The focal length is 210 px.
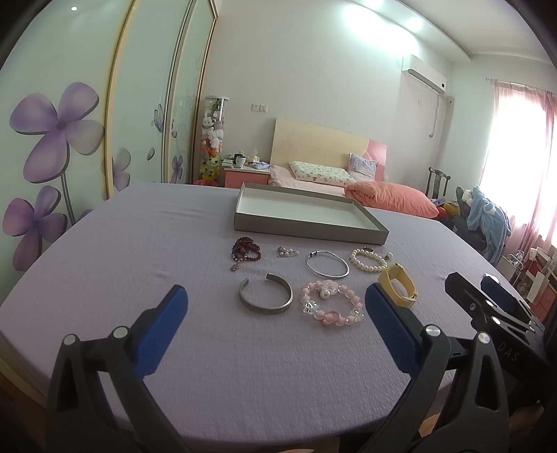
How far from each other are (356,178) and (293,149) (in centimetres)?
77.9

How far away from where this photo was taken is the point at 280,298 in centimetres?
25.7

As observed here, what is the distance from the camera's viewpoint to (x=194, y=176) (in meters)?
2.288

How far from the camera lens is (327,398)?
0.471 feet

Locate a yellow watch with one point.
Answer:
(398, 290)

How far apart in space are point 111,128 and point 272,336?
0.948 metres

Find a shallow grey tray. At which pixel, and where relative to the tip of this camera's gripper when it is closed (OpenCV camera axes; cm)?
(306, 232), offset (5.6, -2.5, 27.2)

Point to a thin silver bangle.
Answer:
(327, 268)

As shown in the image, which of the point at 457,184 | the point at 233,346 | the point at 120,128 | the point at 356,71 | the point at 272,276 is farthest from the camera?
the point at 457,184

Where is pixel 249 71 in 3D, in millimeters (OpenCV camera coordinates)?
(-312, -1721, 1892)

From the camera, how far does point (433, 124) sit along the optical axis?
93.79 inches

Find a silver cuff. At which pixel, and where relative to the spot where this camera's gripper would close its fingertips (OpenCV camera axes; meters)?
(265, 298), offset (-0.014, 0.053, 0.123)

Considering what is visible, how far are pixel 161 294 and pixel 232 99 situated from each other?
236.3cm

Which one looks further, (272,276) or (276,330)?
(272,276)

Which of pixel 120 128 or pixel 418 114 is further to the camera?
pixel 418 114

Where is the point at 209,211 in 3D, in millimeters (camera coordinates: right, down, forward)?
(-147, -35, 446)

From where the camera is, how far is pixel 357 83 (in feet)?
6.770

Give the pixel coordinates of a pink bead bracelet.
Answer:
[331, 307]

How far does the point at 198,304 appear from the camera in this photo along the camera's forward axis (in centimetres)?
22.3

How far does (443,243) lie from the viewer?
1.718 ft

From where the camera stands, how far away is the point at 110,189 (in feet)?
2.297

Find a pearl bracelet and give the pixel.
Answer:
[368,260]

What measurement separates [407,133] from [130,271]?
3309 millimetres
